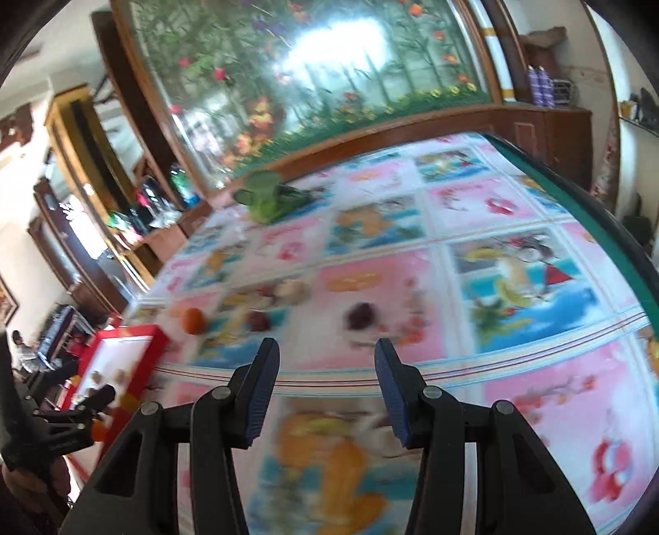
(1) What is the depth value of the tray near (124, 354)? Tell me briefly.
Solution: The camera is 31.4 centimeters from the tray near (124, 354).
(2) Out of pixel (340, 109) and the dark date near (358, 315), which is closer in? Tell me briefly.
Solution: Going with the dark date near (358, 315).
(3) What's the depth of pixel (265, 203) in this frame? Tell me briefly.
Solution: 44.6 centimeters.
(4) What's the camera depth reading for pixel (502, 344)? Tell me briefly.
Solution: 13.9 centimeters or so.
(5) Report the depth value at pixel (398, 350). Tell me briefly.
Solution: Somewhere near 17.4 centimeters.
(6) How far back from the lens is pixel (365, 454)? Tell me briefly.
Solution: Maybe 12.5 centimeters.
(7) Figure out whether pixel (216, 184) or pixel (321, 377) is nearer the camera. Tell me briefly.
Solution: Looks like pixel (321, 377).
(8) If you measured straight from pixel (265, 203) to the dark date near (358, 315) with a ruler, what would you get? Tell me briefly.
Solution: Somewhere around 32.6 centimeters.
